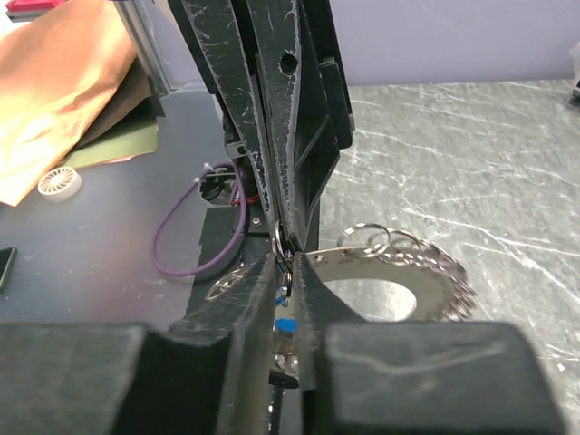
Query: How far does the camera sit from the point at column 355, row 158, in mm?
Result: 573 mm
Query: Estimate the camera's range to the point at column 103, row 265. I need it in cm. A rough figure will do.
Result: 49 cm
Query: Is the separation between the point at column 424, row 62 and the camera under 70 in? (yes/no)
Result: yes
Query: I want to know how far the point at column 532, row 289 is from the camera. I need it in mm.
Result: 412 mm
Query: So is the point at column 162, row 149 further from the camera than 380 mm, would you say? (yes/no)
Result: yes
